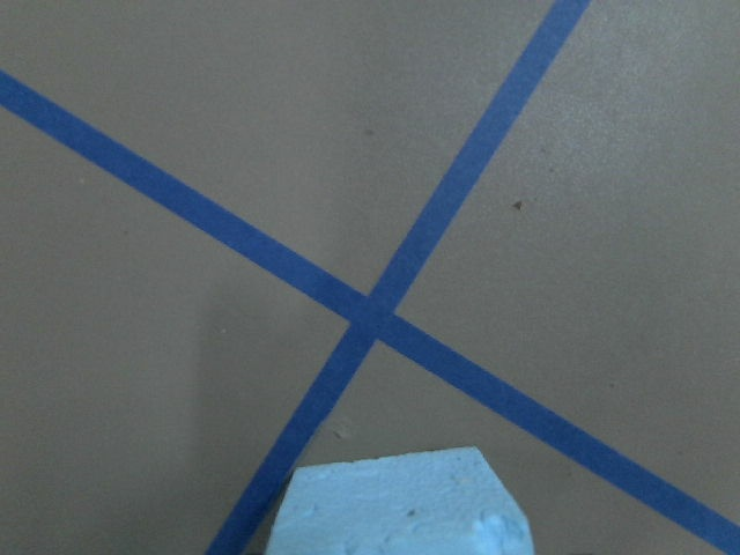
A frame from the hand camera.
- what's the real distance the spot at pixel 517,415 to the spot at pixel 486,103
Answer in inches.
- approximately 3.9 inches
- what's the real distance the spot at pixel 690,230 to the spot at pixel 200,199
Answer in inches.
- approximately 6.1 inches
- what's the real distance the spot at pixel 396,168 to the spot at pixel 501,279
Answer in inches.
- approximately 1.9 inches
- At what distance from the camera does the spot at pixel 690,230 appear? Answer in inches.
- approximately 6.7 inches
- Estimate the distance between the camera and the spot at pixel 517,415. Answer in inches.
- approximately 6.6 inches
